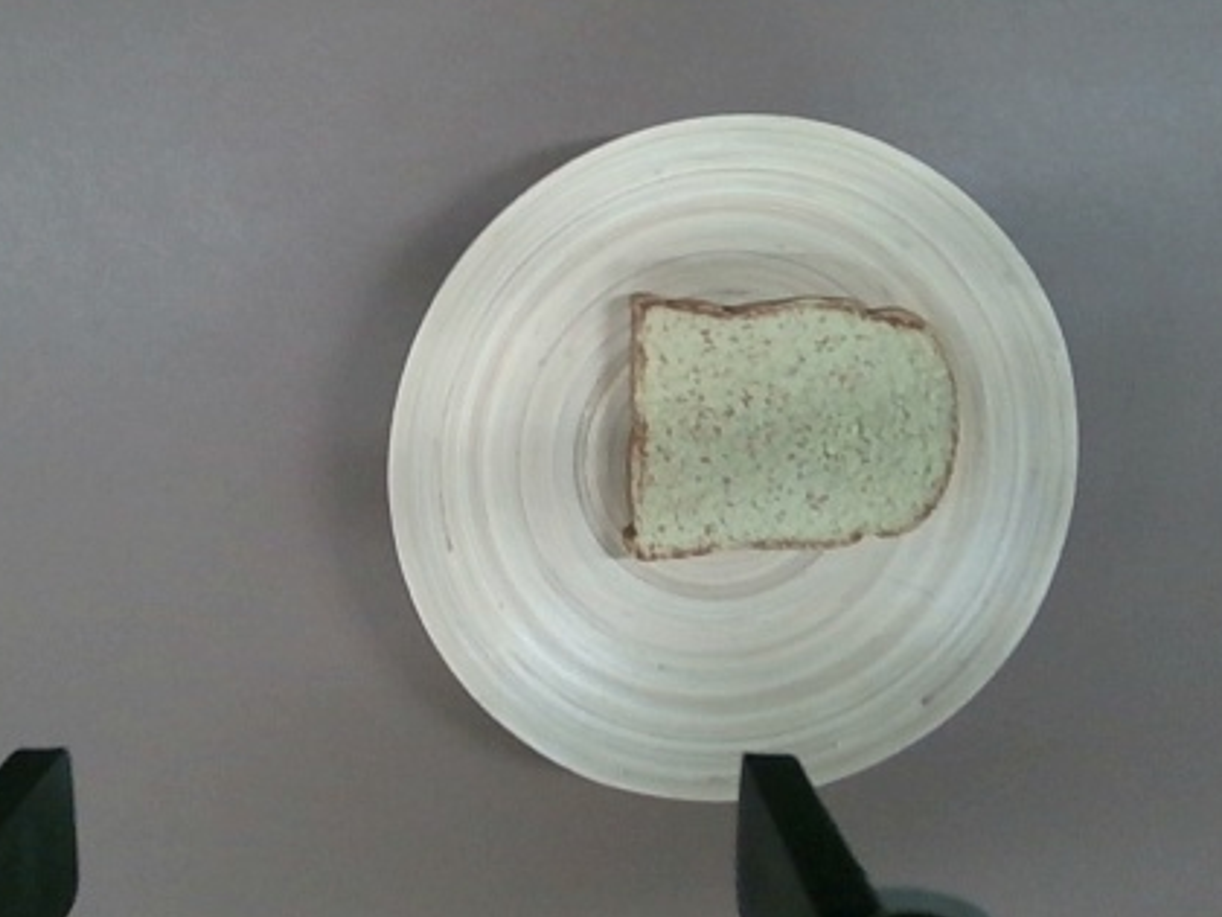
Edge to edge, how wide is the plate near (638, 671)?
About 30.2 cm
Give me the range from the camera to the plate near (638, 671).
About 52.0 cm
